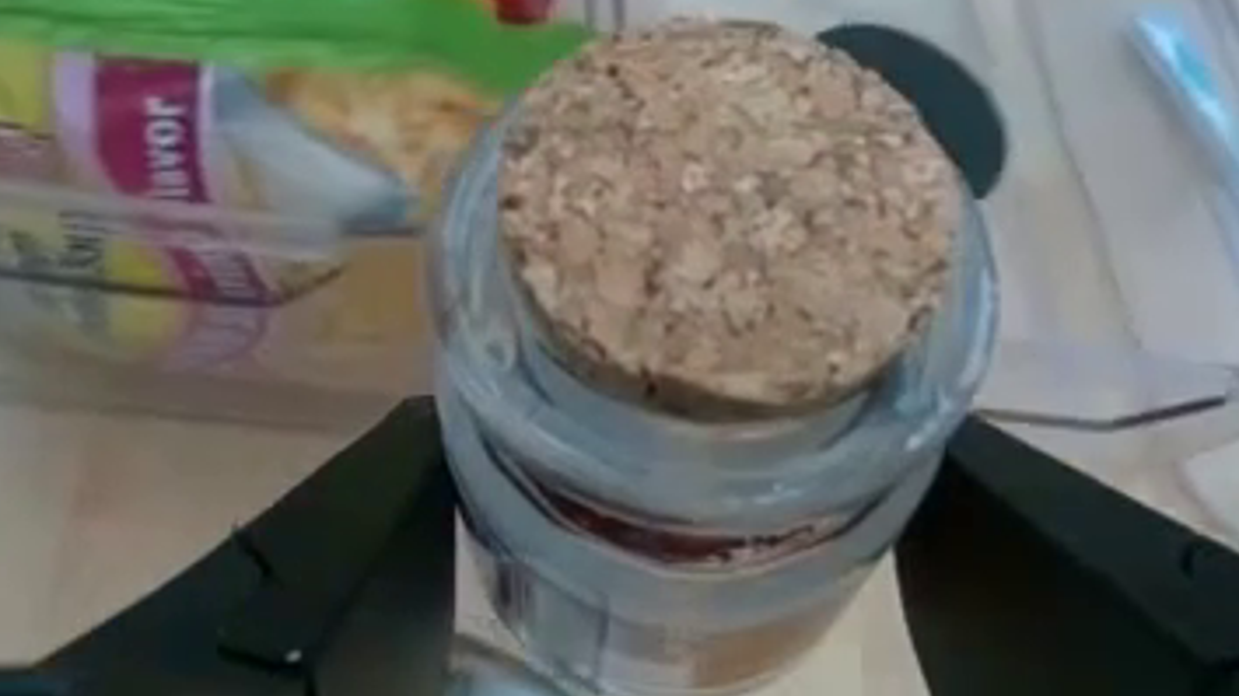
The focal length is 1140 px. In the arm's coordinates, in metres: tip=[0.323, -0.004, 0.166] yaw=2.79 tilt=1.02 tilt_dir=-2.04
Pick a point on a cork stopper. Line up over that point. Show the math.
Cork stopper: at (729, 243)
Going straight down, the gripper lands at: (667, 442)
Gap right in the image ≈ -0.009 m (measured in the arm's xy plane; from this camera angle, the point appears right of the landing spot)
Gap up in the image ≈ -0.008 m (measured in the arm's xy plane; from this camera angle, the point appears above the landing spot)
Image right, in the arm's axes = (cos(yaw), sin(yaw)) = (cos(2.79), sin(2.79)) = (-0.939, 0.344)
Image up, in the arm's axes = (-sin(yaw), cos(yaw)) = (-0.344, -0.939)
Move = gap right * image right + gap up * image up = -0.009 * (-0.939, 0.344) + (-0.008) * (-0.344, -0.939) = (0.011, 0.004) m
Goal = tip + move = (0.323, -0.004) + (0.011, 0.004) = (0.334, 0.000) m
Length of the move = sqrt(0.011^2 + 0.004^2) = 0.012 m
Lined up before the move (within 0.02 m)? 0.012 < 0.02, so yes
